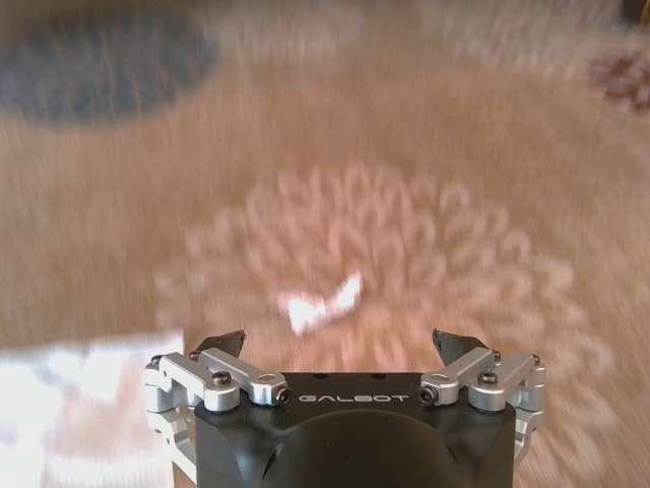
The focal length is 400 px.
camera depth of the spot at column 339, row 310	415 mm
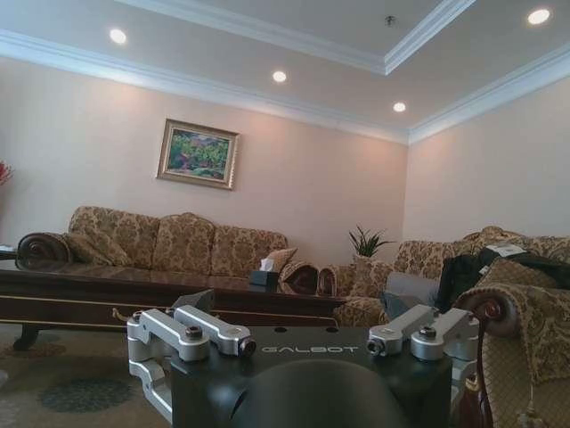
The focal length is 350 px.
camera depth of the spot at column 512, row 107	3030 mm
